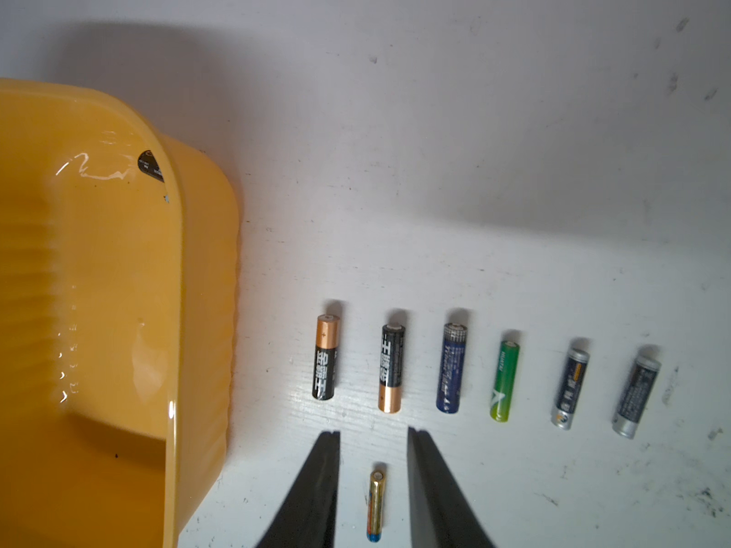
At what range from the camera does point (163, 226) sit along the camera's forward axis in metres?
0.202

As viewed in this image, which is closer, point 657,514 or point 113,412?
point 657,514

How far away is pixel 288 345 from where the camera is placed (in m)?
0.201

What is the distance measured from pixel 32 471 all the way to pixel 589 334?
1.198ft

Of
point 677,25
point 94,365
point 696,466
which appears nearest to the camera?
point 677,25

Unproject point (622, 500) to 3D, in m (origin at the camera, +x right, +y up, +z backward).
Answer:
(0.151, -0.124, -0.179)

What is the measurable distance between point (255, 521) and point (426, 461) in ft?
0.698

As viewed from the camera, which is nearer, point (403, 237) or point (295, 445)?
point (403, 237)

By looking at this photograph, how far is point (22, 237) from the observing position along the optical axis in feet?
0.665

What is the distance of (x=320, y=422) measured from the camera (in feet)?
0.672

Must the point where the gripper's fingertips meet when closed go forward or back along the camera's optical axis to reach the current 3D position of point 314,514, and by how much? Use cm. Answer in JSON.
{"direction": "back", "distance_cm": 2.4}

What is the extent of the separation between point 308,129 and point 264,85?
0.036 meters

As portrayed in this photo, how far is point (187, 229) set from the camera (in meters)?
0.135

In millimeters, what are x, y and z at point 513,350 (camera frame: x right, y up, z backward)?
(82, -39, -170)

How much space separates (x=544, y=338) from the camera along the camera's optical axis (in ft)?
0.572

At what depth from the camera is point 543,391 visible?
17.8 centimetres

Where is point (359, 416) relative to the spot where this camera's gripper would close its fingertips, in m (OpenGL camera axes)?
(-0.005, -0.036, -0.104)

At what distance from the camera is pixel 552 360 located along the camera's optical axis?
175 mm

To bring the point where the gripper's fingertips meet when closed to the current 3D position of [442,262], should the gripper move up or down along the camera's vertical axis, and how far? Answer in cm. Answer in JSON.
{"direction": "up", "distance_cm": 5.6}

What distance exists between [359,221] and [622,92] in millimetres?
148

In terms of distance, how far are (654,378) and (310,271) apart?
19.5cm

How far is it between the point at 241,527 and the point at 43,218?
245 mm

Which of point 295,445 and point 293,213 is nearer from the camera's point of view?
point 293,213

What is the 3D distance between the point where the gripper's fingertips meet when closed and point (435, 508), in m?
0.033

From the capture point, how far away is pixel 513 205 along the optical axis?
16.8cm

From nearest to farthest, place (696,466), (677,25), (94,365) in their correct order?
(677,25)
(696,466)
(94,365)

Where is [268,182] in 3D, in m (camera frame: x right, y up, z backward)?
(-0.059, 0.053, -0.190)
